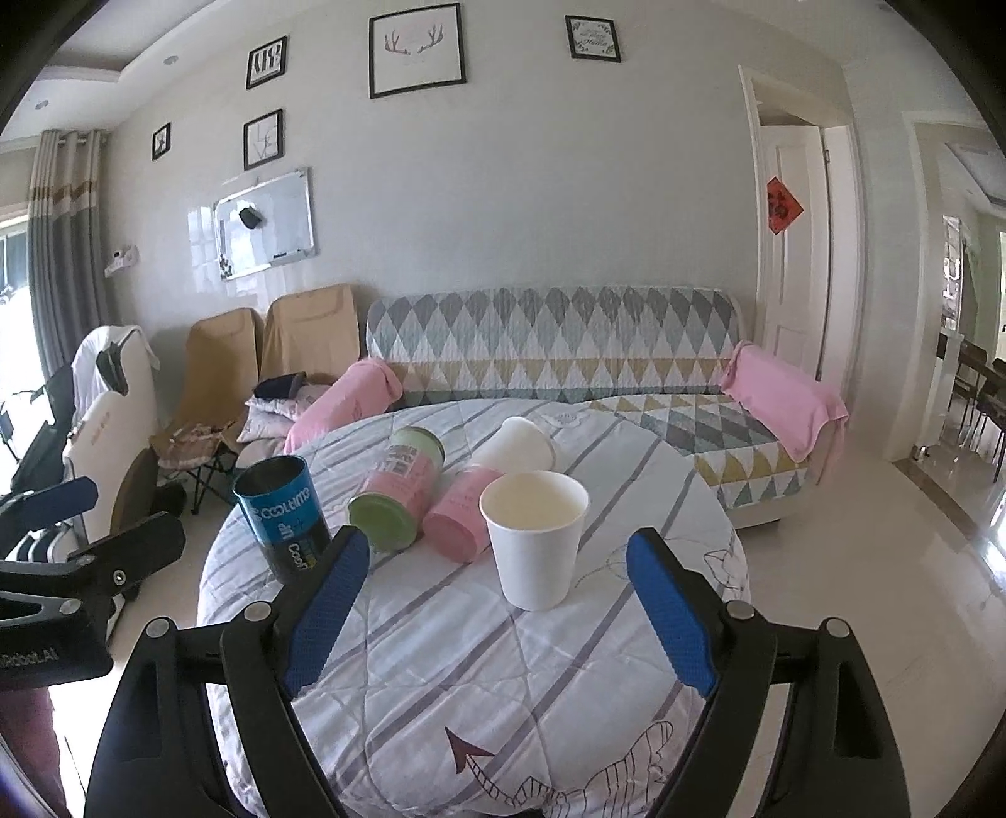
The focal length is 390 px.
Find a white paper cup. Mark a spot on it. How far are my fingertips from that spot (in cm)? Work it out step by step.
Where the fingertips would meet: pixel (500, 538), depth ≈ 12.9 cm
White paper cup: pixel (535, 537), depth ≈ 22.2 cm
Ahead = object depth − fingertip depth = 22.2 − 12.9 = 9.3 cm
Right of the fingertips ≈ 2.1 cm
Down from the fingertips ≈ 2.6 cm
Total distance = √(ahead² + right² + down²) = √(9.3² + 2.1² + 2.6²) = 9.9 cm
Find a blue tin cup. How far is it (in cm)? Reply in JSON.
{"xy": [283, 526], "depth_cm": 24.6}
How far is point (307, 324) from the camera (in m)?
1.521
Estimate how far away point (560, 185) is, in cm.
136.2
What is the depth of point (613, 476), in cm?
40.9
